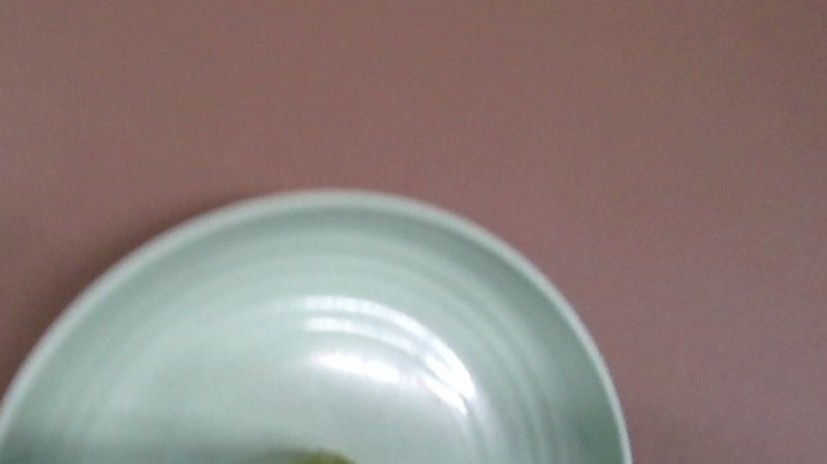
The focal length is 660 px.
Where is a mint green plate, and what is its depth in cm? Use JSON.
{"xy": [365, 328], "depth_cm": 19.8}
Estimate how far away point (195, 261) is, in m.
0.178
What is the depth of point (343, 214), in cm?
18.7
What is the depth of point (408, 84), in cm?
20.1
